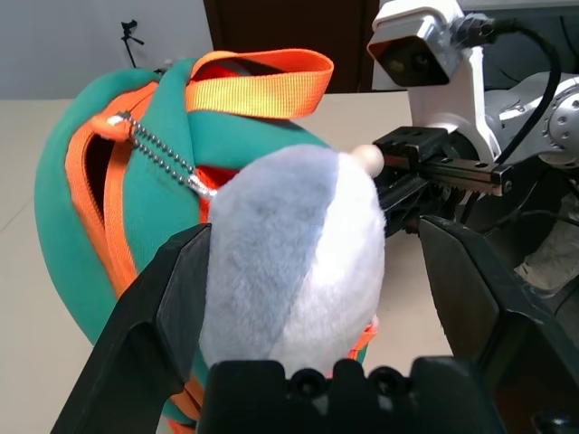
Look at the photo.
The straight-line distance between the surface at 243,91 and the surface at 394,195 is 101 mm.
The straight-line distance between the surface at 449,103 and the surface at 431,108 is 12 mm.
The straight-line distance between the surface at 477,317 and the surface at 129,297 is 80 mm.
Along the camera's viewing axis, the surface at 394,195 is 203 mm out.
